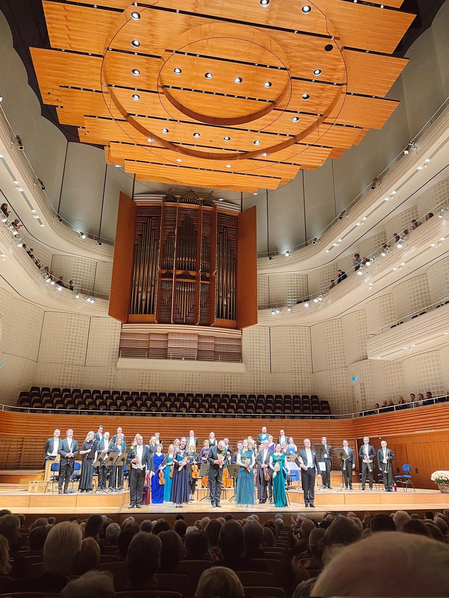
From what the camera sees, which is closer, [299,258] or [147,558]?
[147,558]

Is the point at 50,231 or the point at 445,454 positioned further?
the point at 50,231

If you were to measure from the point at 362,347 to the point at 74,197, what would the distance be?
1450 cm

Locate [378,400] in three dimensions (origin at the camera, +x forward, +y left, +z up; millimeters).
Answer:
(18312, -6354, -4212)

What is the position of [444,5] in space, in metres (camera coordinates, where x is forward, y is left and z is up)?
(15.27, -7.58, 10.10)

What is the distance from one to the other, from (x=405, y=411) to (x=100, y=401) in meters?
11.8

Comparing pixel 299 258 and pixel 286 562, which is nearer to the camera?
pixel 286 562

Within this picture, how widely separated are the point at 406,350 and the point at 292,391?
6.53 meters

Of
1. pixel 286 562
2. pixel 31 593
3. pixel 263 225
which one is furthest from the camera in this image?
pixel 263 225

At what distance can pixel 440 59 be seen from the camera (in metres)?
15.2

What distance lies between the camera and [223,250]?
856 inches

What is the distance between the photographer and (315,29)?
1049cm

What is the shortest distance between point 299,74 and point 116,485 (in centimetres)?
1217

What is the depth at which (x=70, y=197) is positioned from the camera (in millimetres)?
19969

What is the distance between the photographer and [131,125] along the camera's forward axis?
44.7 feet

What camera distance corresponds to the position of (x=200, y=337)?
68.2ft

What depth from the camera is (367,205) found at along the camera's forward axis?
55.1 ft

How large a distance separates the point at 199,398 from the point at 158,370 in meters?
2.43

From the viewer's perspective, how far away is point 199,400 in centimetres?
1912

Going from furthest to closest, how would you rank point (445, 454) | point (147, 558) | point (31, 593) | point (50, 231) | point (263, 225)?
1. point (263, 225)
2. point (50, 231)
3. point (445, 454)
4. point (147, 558)
5. point (31, 593)

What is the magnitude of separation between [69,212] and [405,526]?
1927 centimetres

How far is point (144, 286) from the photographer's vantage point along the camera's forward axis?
20.3 m

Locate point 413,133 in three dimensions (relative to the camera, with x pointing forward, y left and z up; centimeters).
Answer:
(1627, -694, 606)
